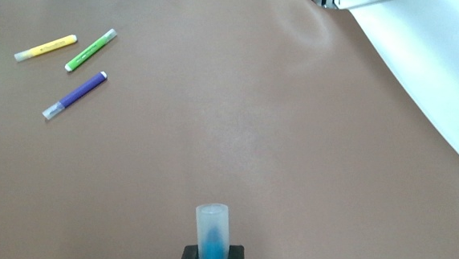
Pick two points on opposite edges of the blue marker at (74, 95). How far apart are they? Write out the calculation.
Real size ~ 13.1 cm
Endpoints: (44, 117), (105, 74)
Apparent size = sqrt((105 - 44)**2 + (117 - 74)**2) = 75 px
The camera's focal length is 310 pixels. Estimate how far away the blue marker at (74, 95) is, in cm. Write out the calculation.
Distance from the camera = focal length * real size / apparent size = 310 * 13.1 / 75 = 54.1 cm
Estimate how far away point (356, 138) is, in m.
0.453
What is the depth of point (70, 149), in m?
0.506
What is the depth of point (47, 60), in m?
0.647
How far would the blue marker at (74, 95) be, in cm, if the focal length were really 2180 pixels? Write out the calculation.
Distance from the camera = focal length * real size / apparent size = 2180 * 13.1 / 75 = 380.8 cm
